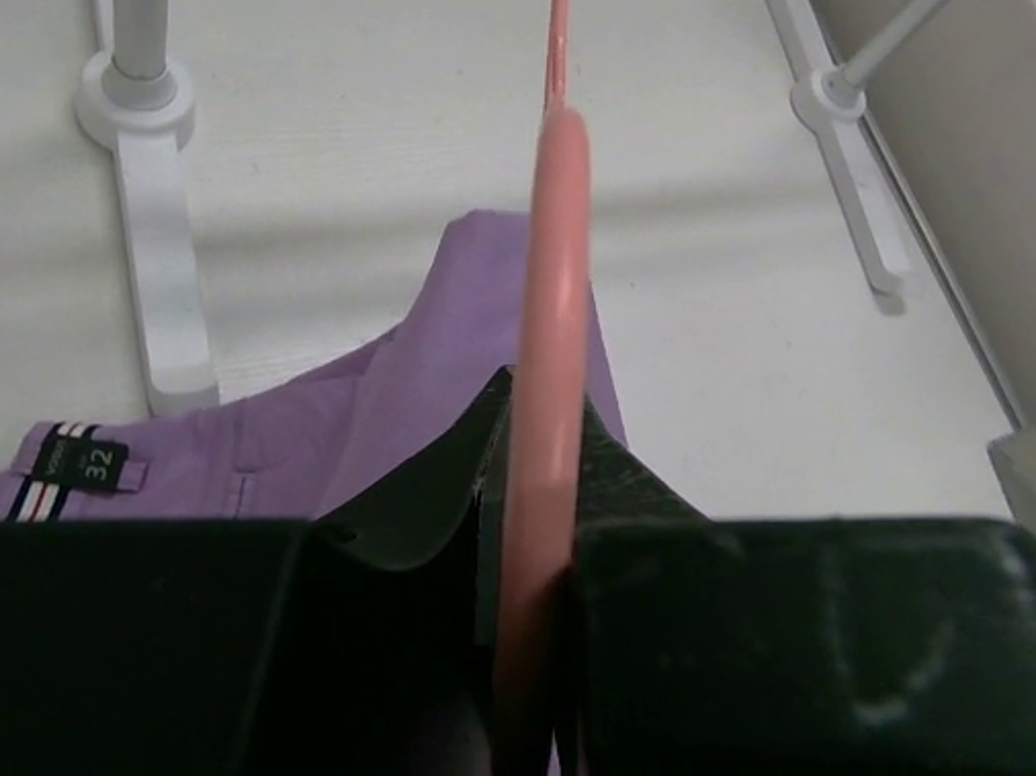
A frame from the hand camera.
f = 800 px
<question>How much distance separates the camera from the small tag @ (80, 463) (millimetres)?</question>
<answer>371mm</answer>
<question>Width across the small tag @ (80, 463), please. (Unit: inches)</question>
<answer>0.9in</answer>
